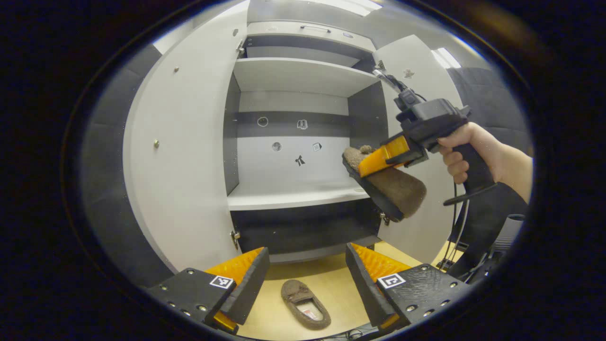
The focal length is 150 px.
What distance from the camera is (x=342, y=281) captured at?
344mm

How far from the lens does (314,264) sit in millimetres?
452

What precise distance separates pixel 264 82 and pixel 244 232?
24.79 inches

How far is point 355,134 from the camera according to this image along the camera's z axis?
0.58 m

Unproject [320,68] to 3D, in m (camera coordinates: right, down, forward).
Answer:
(0.056, -0.371, 0.372)

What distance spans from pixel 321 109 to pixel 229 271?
636 millimetres

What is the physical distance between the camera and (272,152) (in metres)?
0.55

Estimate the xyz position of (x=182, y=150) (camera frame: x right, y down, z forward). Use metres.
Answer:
(-0.153, -0.031, 0.145)

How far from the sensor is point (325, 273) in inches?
15.40

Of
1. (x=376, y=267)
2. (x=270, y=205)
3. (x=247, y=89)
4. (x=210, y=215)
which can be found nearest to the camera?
(x=376, y=267)

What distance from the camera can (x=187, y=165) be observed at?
0.526 feet

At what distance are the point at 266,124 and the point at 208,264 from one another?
1.707 feet

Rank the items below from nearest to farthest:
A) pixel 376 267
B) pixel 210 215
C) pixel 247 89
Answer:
pixel 376 267, pixel 210 215, pixel 247 89

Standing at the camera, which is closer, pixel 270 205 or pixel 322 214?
pixel 270 205

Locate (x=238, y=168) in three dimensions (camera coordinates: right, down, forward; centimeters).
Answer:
(-23.9, -1.4, 52.7)

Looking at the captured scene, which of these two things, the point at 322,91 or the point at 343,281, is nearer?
the point at 343,281

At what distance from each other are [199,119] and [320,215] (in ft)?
1.94

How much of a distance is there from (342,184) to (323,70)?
17.59 inches

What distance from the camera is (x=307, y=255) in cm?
37.8

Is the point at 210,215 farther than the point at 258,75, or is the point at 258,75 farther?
the point at 258,75

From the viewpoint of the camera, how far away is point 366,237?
444 millimetres

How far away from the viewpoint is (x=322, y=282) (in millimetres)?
350

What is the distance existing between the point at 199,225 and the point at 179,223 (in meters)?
0.05
